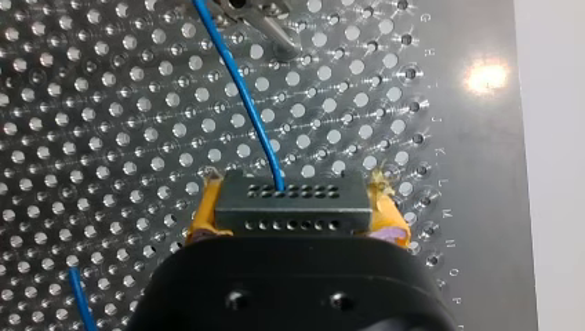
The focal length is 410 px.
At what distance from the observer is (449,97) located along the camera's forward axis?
25.1 cm

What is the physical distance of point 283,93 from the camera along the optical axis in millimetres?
264

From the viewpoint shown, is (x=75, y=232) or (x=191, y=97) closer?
(x=191, y=97)

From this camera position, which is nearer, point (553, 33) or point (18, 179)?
point (553, 33)

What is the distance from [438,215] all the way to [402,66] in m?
0.097

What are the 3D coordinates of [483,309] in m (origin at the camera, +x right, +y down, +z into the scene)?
(0.127, 0.092, 0.274)

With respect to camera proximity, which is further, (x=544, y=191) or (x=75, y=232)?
(x=75, y=232)

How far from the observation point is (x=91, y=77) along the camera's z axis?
276mm

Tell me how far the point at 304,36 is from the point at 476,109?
0.373ft

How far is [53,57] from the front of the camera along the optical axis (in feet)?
0.908

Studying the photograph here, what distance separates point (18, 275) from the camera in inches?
12.30

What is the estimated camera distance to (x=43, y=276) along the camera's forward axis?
311mm

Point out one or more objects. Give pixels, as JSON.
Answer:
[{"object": "dark grey block connector", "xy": [290, 204]}, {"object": "thin blue cable", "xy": [240, 88]}]

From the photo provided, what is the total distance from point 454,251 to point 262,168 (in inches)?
5.35

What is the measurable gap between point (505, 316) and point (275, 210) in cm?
22.5

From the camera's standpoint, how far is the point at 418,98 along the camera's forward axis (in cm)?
25.4

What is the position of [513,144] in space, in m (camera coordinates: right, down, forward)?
(0.135, -0.016, 0.252)

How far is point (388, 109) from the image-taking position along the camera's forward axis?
25.7 centimetres
